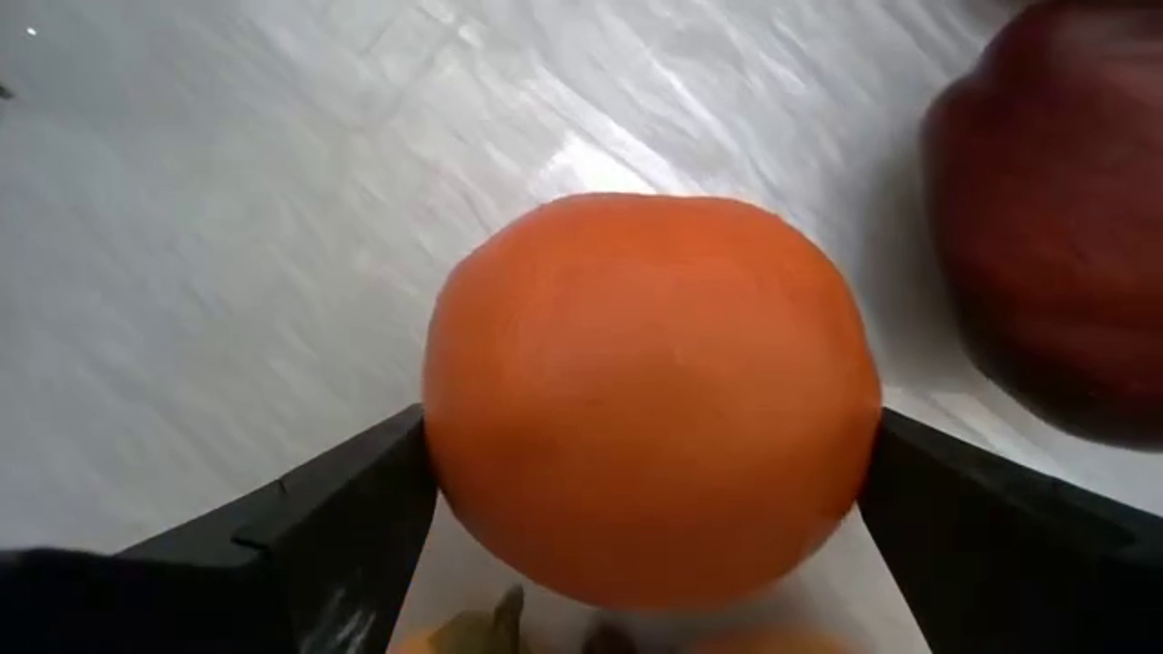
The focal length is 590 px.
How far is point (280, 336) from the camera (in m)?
0.142
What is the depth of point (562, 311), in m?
0.082
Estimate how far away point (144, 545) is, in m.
0.060
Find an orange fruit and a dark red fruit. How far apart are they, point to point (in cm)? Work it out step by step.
Orange fruit: at (649, 393), depth ≈ 8.0 cm
Dark red fruit: at (1053, 217), depth ≈ 9.5 cm
Difference across the image ≈ 7.3 cm
Depth difference = 9.5 − 8.0 = 1.5 cm
Distance = √(difference across the image² + depth difference²) = √(7.3² + 1.5²) = 7.5 cm
